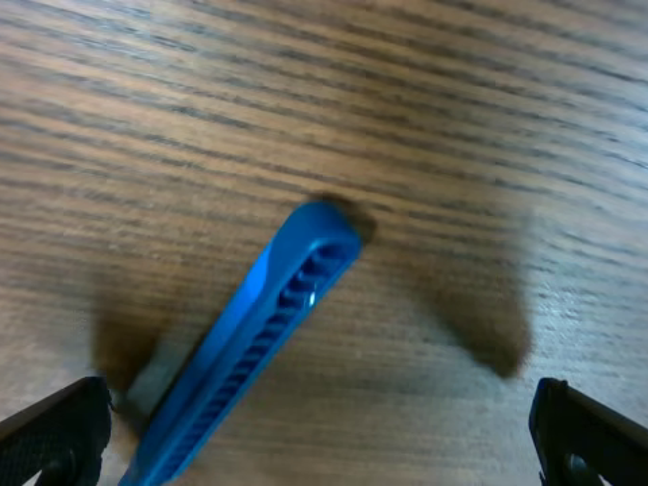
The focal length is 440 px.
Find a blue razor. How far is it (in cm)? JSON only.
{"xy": [309, 255], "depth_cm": 6.8}
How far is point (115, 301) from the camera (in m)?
0.09
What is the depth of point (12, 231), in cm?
7.6
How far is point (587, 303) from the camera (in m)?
0.09
